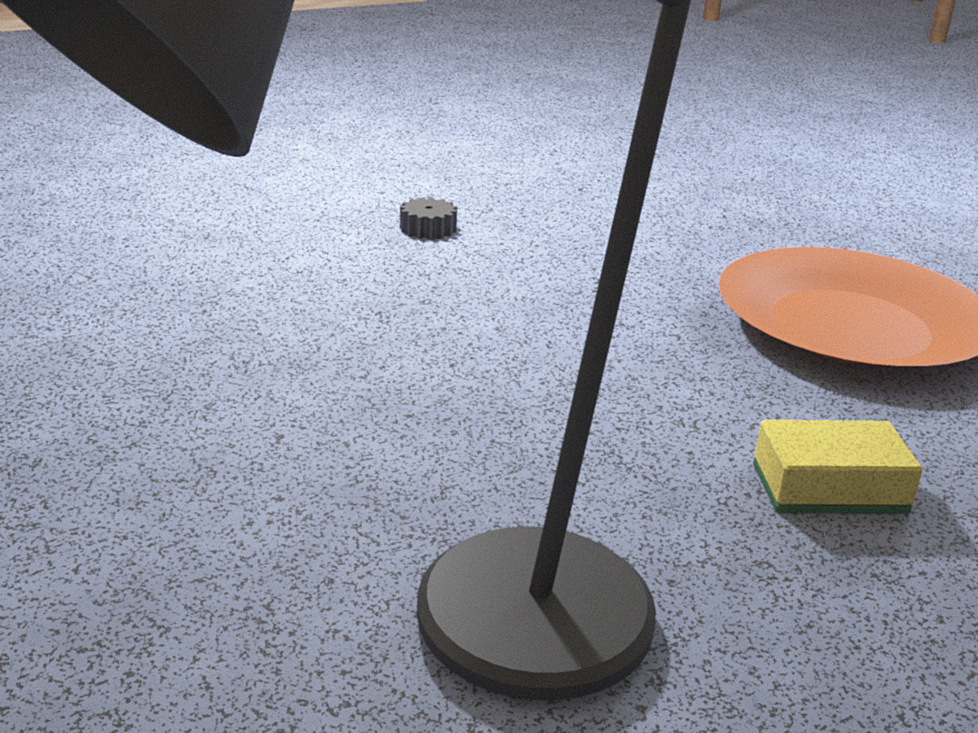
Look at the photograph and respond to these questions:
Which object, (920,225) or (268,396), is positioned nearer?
(268,396)

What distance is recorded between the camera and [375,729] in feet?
1.72

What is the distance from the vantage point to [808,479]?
67.7cm

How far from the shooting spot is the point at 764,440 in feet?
2.34

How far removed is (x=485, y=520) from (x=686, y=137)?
818 mm

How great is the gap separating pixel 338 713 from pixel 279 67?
1.19 m

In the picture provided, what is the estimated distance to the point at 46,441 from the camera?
2.356ft

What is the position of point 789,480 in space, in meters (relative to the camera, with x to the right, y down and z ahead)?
(0.180, 0.068, 0.676)

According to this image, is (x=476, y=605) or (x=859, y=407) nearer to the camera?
(x=476, y=605)

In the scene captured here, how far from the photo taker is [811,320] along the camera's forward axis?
92.0 cm

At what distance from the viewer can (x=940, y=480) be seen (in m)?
0.73

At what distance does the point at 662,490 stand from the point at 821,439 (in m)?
0.10

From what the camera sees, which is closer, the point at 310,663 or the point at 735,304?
the point at 310,663

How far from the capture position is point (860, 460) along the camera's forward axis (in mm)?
682

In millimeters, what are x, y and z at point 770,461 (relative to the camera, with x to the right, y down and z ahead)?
(174, 59, 699)

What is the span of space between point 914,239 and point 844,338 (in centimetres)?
26.7

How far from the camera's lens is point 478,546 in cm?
61.7
